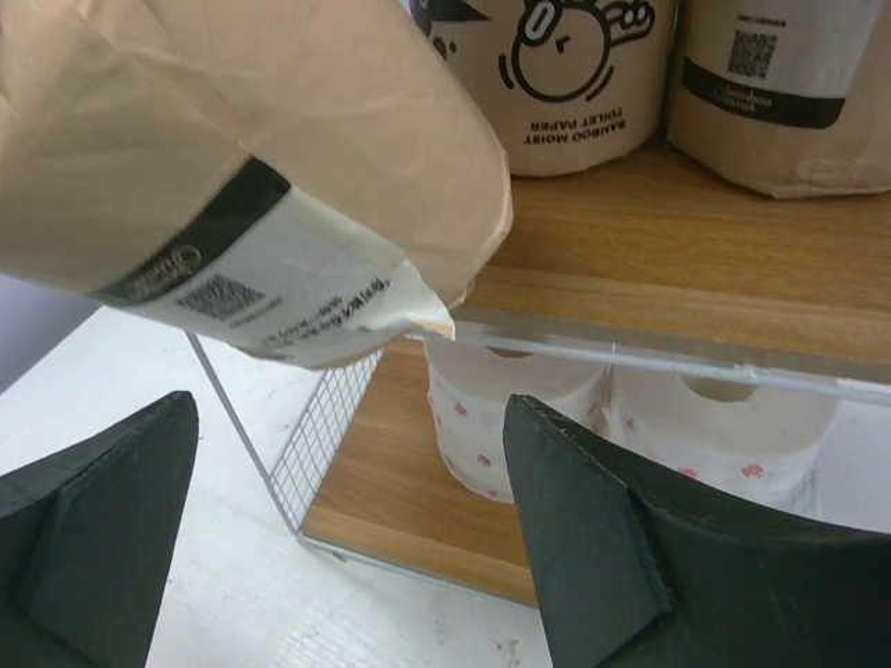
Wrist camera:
If this image were split down the middle into two tiles, which tile would hold the white roll seen at (737, 434), left or right?
(a) left (b) right
Answer:
b
Is the horizontal gap from the white roll seen at (737, 434) to the right edge bigger than half the image width?
(a) yes (b) no
Answer:
b
If this photo were flipped upside down, would the white roll seen at (737, 434) appear above the printed tan roll seen at (815, 91)?
(a) yes (b) no
Answer:
a
